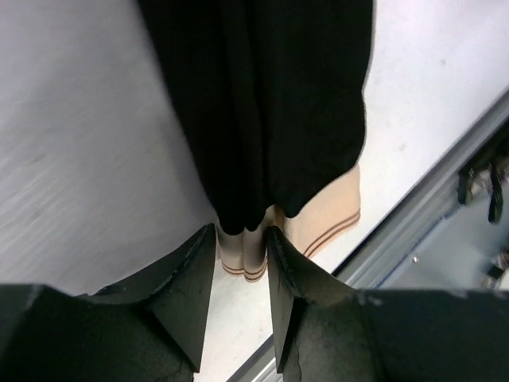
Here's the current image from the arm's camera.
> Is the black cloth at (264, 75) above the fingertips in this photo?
Yes
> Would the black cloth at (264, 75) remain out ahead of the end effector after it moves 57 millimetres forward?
No
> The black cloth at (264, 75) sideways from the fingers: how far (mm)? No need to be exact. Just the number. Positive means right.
9
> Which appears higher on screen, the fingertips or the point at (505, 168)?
The point at (505, 168)
